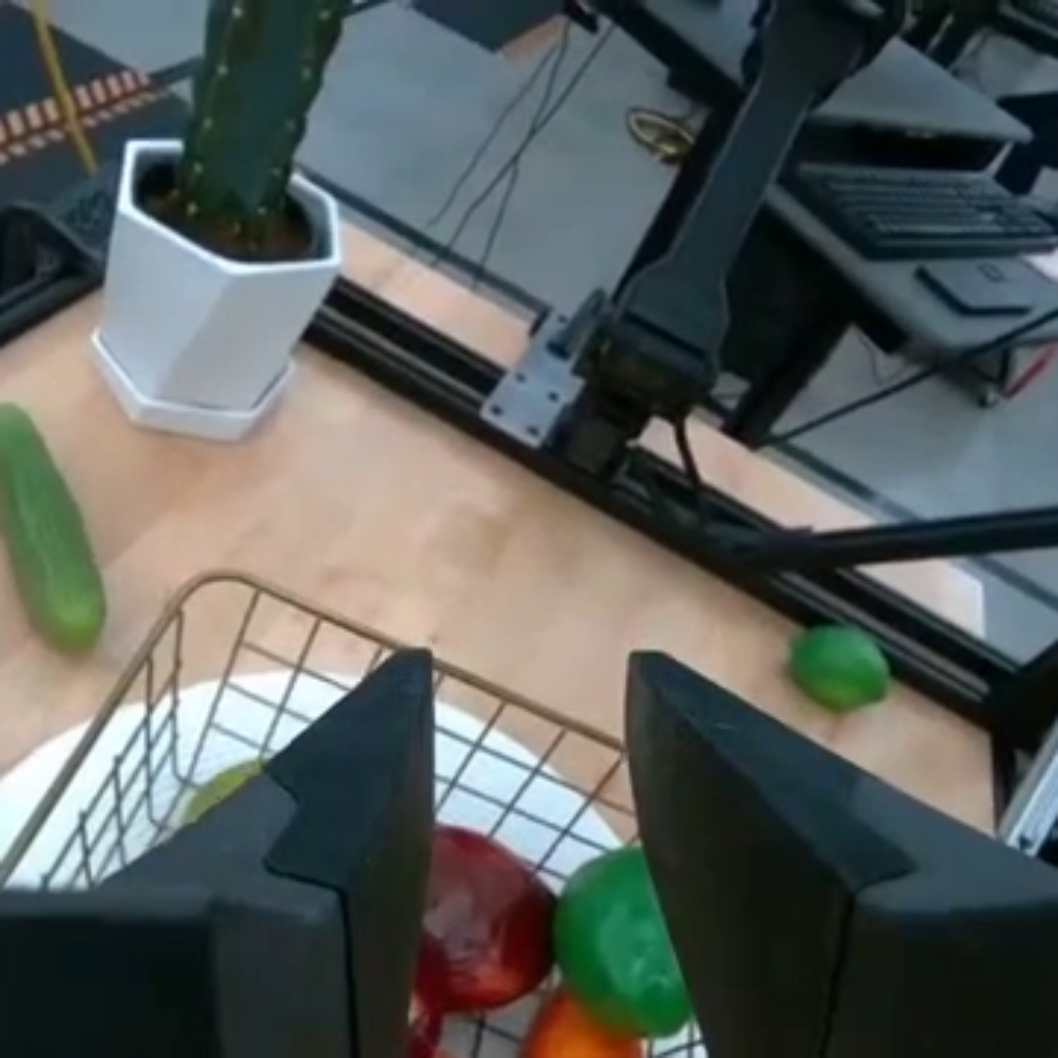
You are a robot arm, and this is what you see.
Input: Looking at the green fruit at x=839, y=665, how wide is it (centimetres)? Answer in a sentence.
Output: A gripper closing on the green fruit at x=839, y=665 needs an opening of about 5.5 cm.
Input: In terms of depth, which comes first from the camera: the red fruit at x=486, y=894 or the green cactus at x=227, y=210? Answer in a sentence.
Output: Depth-wise, of the red fruit at x=486, y=894 and the green cactus at x=227, y=210, the nearer is the red fruit.
Input: Looking at this photo, what's the depth of the green fruit at x=839, y=665 (centimetres)? Answer in a sentence.
Output: The z-distance from the camera to the green fruit at x=839, y=665 is 63.0 cm.
